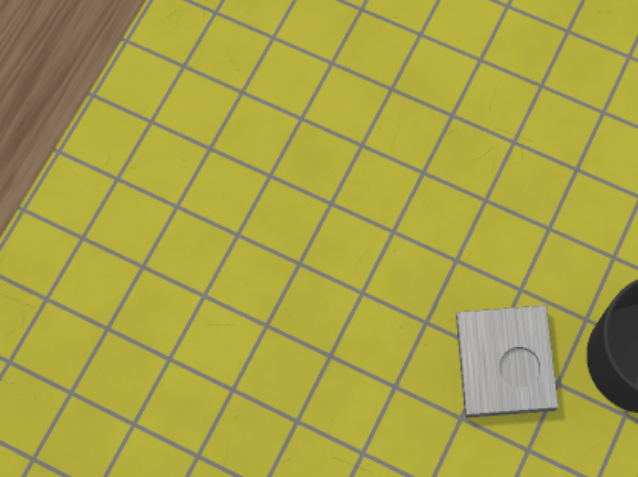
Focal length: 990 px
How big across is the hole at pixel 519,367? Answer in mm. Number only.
28
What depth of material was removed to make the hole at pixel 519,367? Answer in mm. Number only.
5
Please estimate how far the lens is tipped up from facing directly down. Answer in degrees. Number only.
18
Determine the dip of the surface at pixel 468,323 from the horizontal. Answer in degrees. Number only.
0
